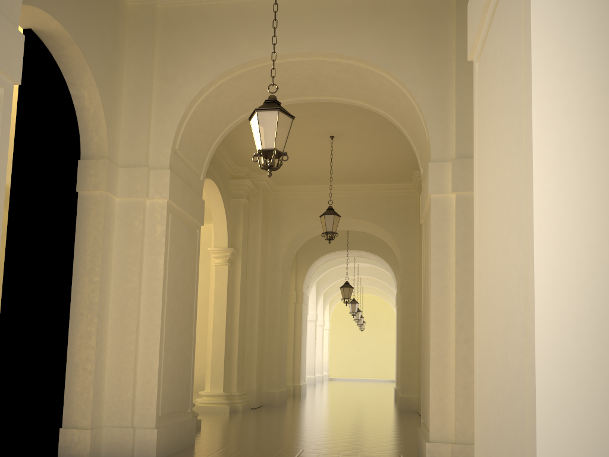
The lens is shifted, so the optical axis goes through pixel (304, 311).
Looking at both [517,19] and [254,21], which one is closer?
[517,19]

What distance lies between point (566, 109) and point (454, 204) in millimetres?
4601

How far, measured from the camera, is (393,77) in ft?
23.1

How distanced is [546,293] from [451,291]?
179 inches

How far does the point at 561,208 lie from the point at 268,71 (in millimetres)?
6478

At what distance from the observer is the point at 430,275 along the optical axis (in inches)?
263

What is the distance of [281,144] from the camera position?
5.44 metres

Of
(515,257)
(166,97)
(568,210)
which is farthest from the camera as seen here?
(166,97)

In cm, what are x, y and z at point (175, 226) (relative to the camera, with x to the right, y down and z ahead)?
(-188, -124, 757)

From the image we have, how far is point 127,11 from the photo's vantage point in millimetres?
7521

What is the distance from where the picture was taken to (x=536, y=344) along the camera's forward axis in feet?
7.03

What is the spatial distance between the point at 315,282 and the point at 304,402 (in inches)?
380

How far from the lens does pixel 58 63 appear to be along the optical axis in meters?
6.56

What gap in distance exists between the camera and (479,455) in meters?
3.30

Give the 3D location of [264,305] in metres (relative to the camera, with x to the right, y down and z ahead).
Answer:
(-1.18, -0.18, 15.49)

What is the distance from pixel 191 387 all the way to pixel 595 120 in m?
7.13

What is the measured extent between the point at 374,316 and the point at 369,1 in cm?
3521

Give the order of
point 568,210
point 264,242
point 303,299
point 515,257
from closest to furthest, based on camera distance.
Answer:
point 568,210
point 515,257
point 264,242
point 303,299

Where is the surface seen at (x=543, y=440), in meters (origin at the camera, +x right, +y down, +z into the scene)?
(0.96, 0.52, 2.10)

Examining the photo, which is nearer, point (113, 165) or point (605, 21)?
point (605, 21)

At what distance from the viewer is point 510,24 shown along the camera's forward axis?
2637 millimetres

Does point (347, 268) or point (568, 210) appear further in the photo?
point (347, 268)

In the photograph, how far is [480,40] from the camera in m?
3.44
